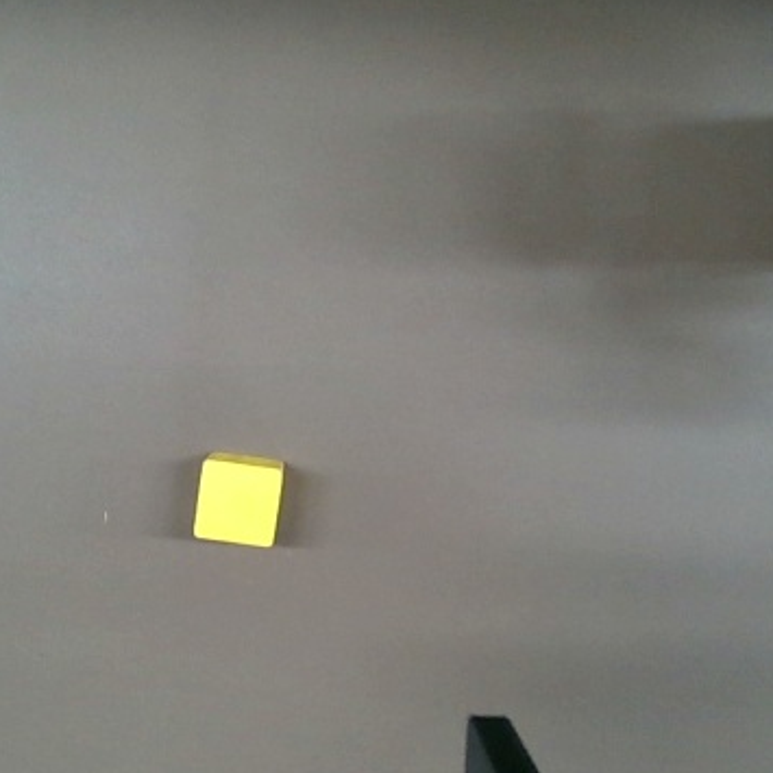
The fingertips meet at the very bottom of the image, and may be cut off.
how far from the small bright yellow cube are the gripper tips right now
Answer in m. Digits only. 0.359
